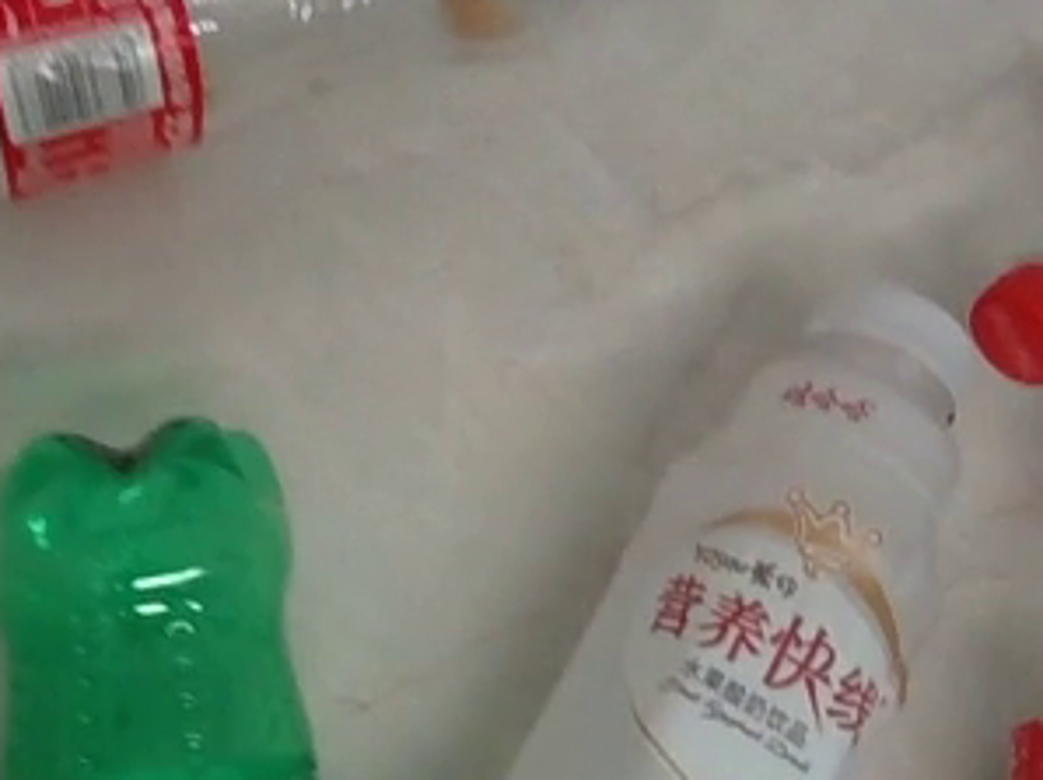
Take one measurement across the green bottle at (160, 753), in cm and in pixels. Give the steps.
Actual span ≈ 5.7 cm
Edges: (3, 766), (313, 742)
Span in pixels = √((313 - 3)² + (766 - 742)²) = 311 px
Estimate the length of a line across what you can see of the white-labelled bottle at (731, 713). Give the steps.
Actual span ≈ 6.0 cm
Edges: (582, 633), (850, 777)
Span in pixels = √((850 - 582)² + (777 - 633)²) = 304 px
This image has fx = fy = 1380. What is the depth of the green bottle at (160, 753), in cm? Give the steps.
Distance from the camera = focal length · actual span / span in pixels = 1380 · 5.7 / 311 = 25.3 cm
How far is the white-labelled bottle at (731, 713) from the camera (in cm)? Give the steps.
Distance from the camera = focal length · actual span / span in pixels = 1380 · 6.0 / 304 = 27.2 cm
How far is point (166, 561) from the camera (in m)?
0.260
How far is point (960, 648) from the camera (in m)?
0.357
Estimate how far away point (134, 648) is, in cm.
25.3
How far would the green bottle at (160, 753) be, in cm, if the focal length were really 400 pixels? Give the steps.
Distance from the camera = focal length · actual span / span in pixels = 400 · 5.7 / 311 = 7.3 cm
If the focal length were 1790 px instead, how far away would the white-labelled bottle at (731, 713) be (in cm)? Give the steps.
Distance from the camera = focal length · actual span / span in pixels = 1790 · 6.0 / 304 = 35.3 cm
